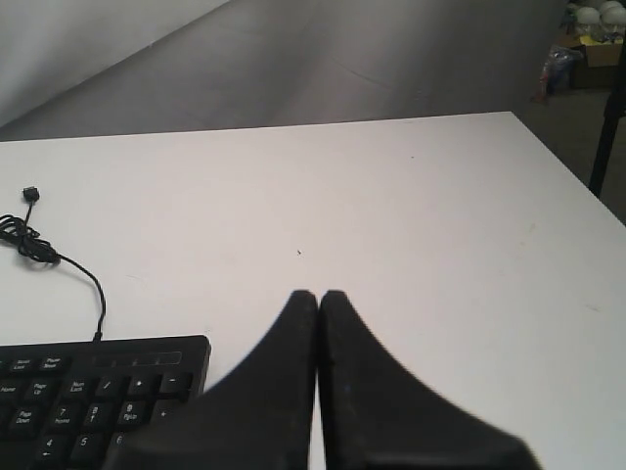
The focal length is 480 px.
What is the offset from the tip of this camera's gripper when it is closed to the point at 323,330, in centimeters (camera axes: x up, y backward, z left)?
(1.0, 2.2, -0.1)

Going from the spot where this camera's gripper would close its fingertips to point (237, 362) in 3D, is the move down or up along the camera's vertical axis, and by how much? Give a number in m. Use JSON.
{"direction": "down", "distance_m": 0.070}

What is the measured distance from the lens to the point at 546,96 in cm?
94.6

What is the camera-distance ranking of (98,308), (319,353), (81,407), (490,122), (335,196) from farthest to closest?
1. (490,122)
2. (335,196)
3. (98,308)
4. (81,407)
5. (319,353)

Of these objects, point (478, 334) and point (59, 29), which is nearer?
point (478, 334)

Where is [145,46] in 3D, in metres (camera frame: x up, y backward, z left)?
(0.291, -0.841, 0.289)

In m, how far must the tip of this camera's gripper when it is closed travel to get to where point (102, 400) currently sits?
0.220

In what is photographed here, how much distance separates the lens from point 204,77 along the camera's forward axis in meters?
0.877

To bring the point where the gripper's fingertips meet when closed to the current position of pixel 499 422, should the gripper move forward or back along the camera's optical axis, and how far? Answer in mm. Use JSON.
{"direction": "forward", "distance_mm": 176}

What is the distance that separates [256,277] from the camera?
0.417 m

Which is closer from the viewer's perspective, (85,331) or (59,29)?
(85,331)

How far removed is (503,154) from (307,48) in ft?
1.389

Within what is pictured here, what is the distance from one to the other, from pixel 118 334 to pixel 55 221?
0.199 metres

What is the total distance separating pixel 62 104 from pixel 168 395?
0.762m

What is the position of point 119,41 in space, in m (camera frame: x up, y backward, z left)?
(0.297, -0.833, 0.330)

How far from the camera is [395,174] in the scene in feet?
1.854

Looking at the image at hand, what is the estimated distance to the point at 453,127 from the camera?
0.674 meters

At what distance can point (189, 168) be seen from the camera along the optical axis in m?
0.596

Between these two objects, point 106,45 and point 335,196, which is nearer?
point 335,196

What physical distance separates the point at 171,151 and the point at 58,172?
13.7 centimetres

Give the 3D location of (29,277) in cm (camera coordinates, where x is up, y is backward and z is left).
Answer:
(-5.5, -42.9, 24.9)

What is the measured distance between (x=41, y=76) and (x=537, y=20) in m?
0.879

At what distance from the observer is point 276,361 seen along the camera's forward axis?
81mm

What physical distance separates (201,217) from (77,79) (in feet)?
1.726

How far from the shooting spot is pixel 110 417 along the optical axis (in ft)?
0.904

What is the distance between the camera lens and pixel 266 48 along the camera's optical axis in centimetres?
85.8

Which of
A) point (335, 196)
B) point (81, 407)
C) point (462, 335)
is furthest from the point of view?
point (335, 196)
